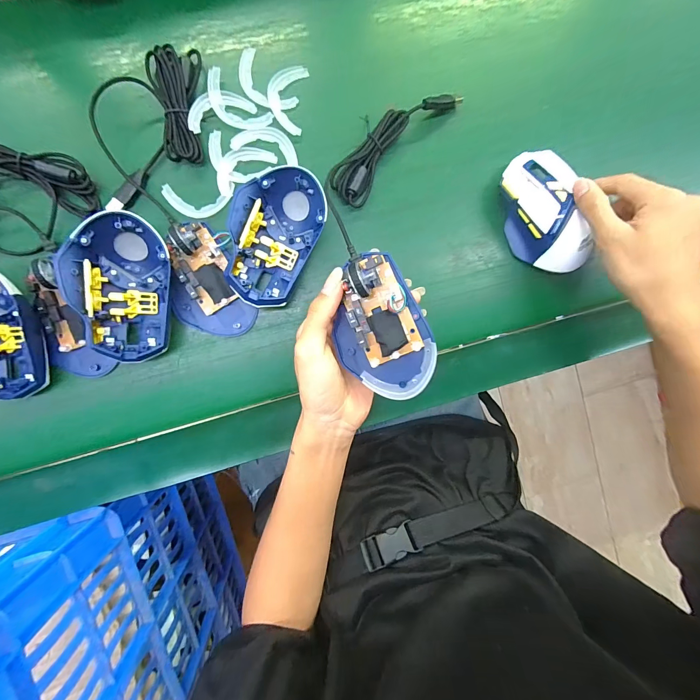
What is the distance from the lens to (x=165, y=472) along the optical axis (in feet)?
1.036

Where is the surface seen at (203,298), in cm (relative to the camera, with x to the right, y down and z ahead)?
(-13.6, -4.8, 30.6)

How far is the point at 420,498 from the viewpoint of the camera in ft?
1.157

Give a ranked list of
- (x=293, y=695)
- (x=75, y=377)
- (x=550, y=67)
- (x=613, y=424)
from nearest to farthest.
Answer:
(x=293, y=695) → (x=75, y=377) → (x=550, y=67) → (x=613, y=424)

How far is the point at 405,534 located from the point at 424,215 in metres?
0.327

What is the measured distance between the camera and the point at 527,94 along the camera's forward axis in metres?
0.334

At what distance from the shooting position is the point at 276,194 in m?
0.294

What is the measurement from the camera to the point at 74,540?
282mm

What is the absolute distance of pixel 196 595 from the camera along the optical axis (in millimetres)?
443

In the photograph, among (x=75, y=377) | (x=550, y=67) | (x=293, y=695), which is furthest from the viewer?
(x=550, y=67)

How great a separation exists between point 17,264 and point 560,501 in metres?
1.458

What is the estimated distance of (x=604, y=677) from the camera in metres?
0.199

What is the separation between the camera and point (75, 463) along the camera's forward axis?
30.5cm

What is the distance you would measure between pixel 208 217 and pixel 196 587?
47.4 centimetres

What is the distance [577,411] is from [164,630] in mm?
1301

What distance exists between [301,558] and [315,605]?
65 mm

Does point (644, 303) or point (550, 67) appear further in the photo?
point (550, 67)

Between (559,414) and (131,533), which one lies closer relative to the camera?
(131,533)

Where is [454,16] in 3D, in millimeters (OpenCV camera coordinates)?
(103, -328, 323)

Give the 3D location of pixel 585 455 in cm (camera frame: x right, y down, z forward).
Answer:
(85.2, 38.1, 118.6)

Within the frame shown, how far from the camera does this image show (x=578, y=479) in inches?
47.61

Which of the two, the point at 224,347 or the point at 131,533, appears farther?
the point at 131,533

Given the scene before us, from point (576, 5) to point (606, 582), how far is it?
572mm
